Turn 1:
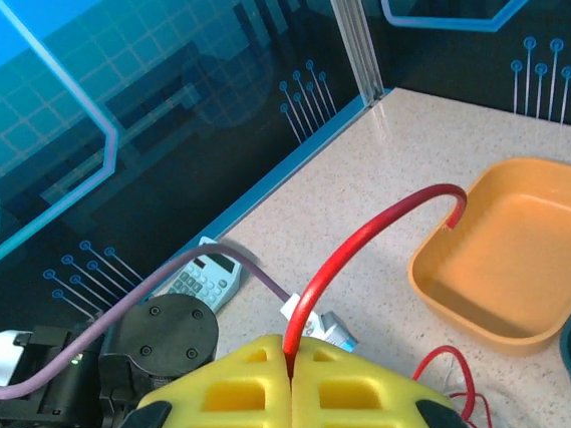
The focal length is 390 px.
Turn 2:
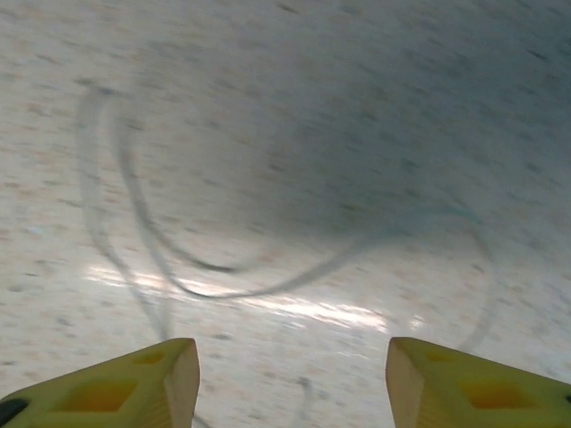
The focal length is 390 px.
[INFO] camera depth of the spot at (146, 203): 15cm.
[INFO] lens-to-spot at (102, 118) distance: 15cm.
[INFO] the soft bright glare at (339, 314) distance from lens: 15cm.
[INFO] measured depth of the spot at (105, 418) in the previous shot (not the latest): 26cm.
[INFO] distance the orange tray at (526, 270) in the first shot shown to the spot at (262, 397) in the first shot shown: 50cm.
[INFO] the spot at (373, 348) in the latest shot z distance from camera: 15cm.
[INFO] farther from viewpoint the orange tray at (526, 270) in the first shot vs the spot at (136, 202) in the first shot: The spot at (136, 202) in the first shot.
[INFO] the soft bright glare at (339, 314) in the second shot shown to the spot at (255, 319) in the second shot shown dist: 3cm.
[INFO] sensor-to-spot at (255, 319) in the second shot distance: 16cm.
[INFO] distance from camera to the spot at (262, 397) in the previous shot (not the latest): 7cm.
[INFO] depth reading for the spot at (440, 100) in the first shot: 75cm.
